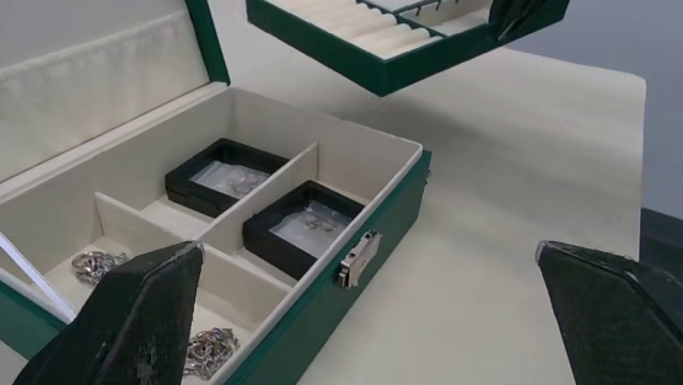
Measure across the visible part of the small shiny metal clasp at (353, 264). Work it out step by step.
True span ≈ 3.3 cm
Opposite edges: (341, 286), (374, 232)
Span in pixels = √((374 - 341)² + (286 - 232)²) = 63 px
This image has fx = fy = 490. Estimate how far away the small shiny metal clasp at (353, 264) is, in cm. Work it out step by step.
Distance from the camera = focal length × true span / span in pixels = 490 × 3.3 / 63 = 25.7 cm
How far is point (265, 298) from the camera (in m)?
0.246
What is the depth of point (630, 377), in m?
0.070
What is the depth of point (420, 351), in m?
0.265
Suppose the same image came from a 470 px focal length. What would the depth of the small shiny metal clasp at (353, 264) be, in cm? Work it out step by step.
Distance from the camera = focal length × true span / span in pixels = 470 × 3.3 / 63 = 24.6 cm
